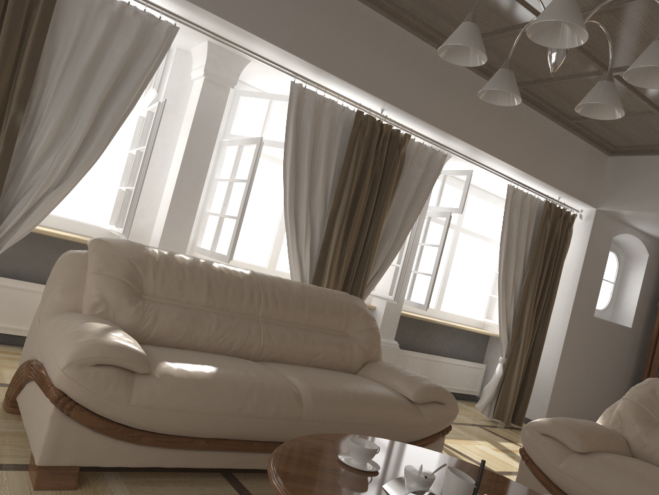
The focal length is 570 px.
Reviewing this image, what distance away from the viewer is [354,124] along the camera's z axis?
13.6 ft

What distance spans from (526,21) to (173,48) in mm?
2484

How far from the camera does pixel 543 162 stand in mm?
5241

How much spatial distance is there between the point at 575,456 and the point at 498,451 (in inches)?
62.9

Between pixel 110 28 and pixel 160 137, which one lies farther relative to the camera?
pixel 160 137

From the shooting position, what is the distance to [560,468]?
2.84 m

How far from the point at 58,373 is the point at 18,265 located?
82.5 inches

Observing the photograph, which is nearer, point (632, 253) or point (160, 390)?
point (160, 390)

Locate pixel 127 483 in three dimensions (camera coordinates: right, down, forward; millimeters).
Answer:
(-796, 927, 2244)

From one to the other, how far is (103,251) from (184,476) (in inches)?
43.2

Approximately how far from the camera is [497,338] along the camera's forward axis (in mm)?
6390

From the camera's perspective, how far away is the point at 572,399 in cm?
594

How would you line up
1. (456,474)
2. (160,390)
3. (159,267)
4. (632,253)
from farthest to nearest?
(632,253) → (159,267) → (160,390) → (456,474)

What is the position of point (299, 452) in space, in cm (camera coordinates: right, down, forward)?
(-10, 69, 193)

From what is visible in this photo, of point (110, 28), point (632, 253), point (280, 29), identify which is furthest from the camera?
point (632, 253)

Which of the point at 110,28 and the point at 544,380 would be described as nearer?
the point at 110,28

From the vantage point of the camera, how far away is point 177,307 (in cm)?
280

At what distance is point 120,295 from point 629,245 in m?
5.85

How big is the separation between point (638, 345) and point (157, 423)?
610 cm

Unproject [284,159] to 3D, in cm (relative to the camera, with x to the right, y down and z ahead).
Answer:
(-32, -61, 396)

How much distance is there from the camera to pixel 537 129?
5145 mm

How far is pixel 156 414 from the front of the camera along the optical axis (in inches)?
86.0

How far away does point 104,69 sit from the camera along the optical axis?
3.26 m
